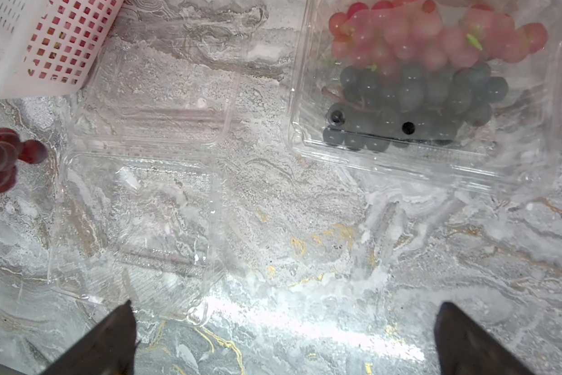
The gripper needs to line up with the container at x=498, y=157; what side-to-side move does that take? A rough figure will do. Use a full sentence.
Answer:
Taken left-right from the claw, the container at x=498, y=157 is located 7 inches right.
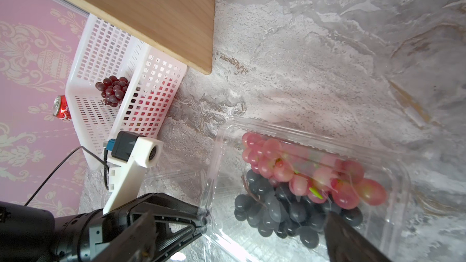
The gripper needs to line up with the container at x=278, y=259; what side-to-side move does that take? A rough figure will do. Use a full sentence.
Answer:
Taken left-right from the claw, the container at x=278, y=259 is located 2 inches right.
